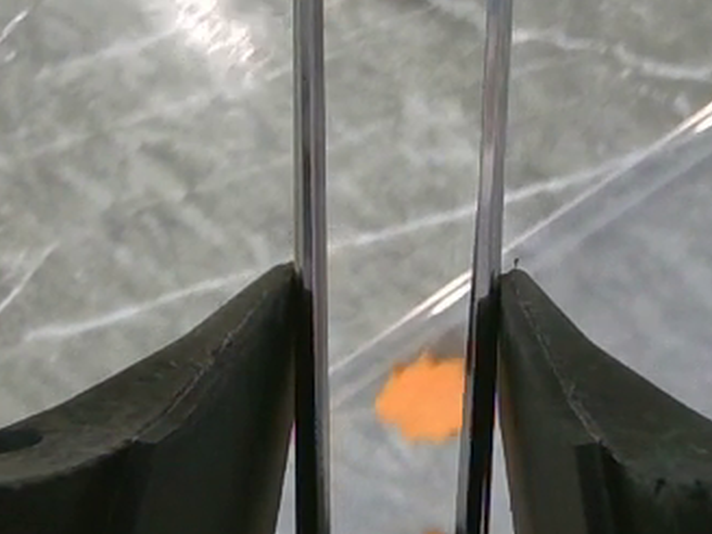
the camera and the surface at 48,3 less than 20 centimeters apart?

no

please estimate depth for the surface at 693,296
Roughly is fine.

about 33 centimeters

Measure the surface at 189,124 to the surface at 693,296, straight line. Roughly is fine.

about 21 centimeters

In this picture, how far from the camera is the surface at 500,233? Roughly is fine.

about 33 centimeters

Distance of the surface at 189,124 from the lens? Roughly is fine.

about 35 centimeters

